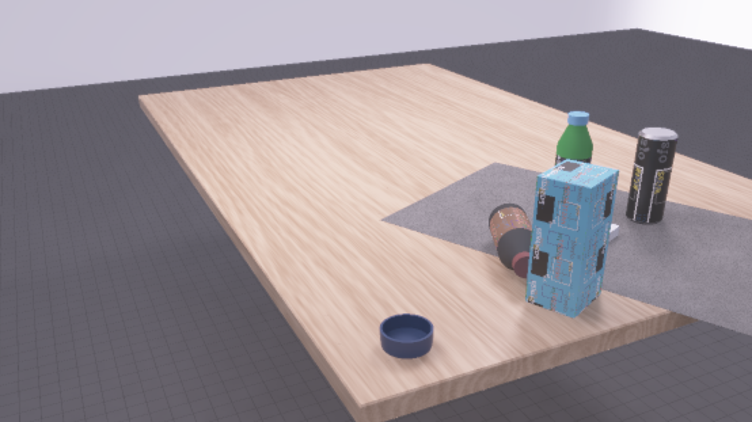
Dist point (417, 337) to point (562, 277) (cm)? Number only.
18.1
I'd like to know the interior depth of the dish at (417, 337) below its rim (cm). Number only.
1.6
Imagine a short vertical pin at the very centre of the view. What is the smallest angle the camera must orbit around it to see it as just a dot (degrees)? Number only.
67
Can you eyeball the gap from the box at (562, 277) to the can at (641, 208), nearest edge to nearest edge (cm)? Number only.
23.3
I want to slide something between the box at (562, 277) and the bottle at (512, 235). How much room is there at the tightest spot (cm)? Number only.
0.7
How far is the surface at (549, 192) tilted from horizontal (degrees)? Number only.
90
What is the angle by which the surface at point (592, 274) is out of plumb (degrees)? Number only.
0
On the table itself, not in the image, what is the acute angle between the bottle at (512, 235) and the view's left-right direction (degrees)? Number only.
89
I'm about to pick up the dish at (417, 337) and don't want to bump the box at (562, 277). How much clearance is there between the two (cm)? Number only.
14.1
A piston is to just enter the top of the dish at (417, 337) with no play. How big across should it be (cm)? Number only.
5.3
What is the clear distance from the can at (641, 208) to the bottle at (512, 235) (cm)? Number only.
17.5
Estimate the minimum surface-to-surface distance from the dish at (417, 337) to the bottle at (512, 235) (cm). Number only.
15.6
